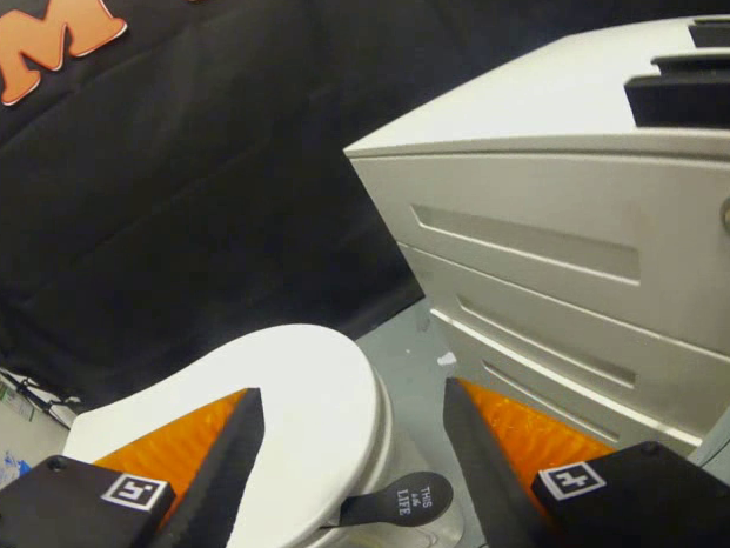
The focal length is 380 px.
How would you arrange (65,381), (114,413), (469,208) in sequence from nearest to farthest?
(469,208)
(114,413)
(65,381)

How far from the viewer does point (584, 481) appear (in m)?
0.07

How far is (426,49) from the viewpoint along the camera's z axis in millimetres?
1022

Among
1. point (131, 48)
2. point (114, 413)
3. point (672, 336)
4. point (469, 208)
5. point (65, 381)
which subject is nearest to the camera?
point (672, 336)

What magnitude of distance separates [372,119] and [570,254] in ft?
3.17

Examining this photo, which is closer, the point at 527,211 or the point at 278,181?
the point at 527,211

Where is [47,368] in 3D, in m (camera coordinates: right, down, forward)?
(-1.060, 0.404, 0.939)

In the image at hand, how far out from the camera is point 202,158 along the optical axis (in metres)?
0.89

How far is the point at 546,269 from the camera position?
0.26m

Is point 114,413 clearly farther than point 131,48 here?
No

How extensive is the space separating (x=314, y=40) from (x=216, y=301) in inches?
35.98

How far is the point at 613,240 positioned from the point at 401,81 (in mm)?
1069

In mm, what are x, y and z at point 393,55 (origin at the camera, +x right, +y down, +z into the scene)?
(92, -755, 994)

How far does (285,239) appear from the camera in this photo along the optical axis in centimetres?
107.2

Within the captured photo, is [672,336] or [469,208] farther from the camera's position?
[469,208]

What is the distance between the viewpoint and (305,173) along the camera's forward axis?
102.4 cm

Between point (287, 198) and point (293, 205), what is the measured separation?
29 millimetres

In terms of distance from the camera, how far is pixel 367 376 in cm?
35.8

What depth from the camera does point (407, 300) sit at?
1314mm

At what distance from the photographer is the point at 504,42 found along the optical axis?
953 mm

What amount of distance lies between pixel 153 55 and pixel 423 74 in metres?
0.81

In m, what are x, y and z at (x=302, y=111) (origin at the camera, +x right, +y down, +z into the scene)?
(-0.170, -0.508, 0.957)

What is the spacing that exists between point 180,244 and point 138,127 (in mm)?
378
